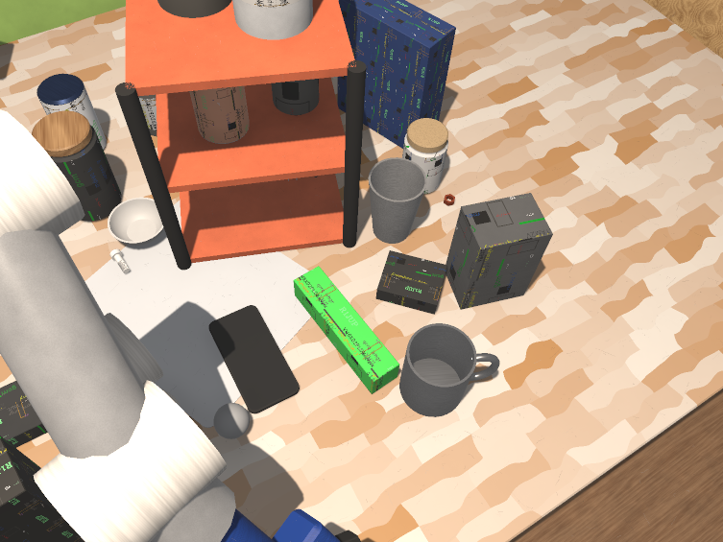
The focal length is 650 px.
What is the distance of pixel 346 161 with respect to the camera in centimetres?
81.1

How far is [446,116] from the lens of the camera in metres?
1.119

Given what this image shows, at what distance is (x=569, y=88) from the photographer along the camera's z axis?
1170mm

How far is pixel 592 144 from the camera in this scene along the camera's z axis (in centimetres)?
109.6

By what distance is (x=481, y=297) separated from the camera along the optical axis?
89.4 cm

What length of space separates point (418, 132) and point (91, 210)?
0.486m

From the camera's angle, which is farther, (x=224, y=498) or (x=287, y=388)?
(x=287, y=388)

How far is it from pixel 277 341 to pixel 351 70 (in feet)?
1.208

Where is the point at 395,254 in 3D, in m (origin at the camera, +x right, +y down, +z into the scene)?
(0.048, -0.023, 0.922)

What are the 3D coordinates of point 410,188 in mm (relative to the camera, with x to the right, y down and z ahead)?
(71, -119, 939)

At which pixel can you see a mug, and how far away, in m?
(442, 365), 0.855 m

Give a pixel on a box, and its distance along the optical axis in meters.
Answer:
(346,330), 0.836 meters

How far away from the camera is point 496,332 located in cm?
89.1

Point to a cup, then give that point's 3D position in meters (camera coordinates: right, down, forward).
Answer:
(396, 186), at (0.050, -0.123, 0.948)

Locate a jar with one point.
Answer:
(80, 161)

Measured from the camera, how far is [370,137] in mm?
1084

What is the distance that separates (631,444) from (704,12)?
868mm

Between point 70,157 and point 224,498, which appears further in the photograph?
point 70,157

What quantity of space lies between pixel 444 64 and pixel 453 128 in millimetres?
163

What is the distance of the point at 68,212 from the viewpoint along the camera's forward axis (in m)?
0.411

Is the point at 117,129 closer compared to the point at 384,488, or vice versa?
the point at 384,488
